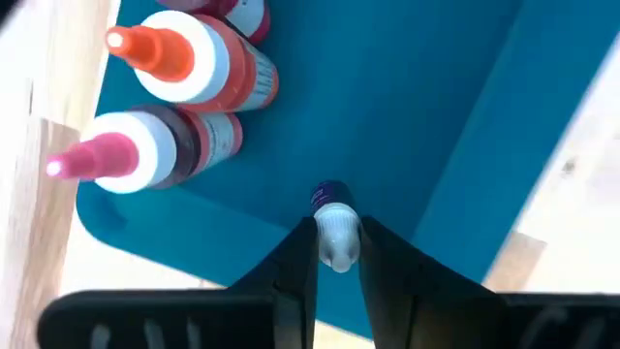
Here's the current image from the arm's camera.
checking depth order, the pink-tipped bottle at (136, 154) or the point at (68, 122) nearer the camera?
pink-tipped bottle at (136, 154)
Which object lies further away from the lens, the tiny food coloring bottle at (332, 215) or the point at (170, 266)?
point at (170, 266)
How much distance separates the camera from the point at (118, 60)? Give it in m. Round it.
0.12
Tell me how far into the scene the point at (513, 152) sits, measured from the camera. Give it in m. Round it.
0.15
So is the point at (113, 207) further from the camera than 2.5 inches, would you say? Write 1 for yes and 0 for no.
1
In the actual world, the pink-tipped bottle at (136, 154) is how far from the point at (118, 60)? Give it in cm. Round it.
5
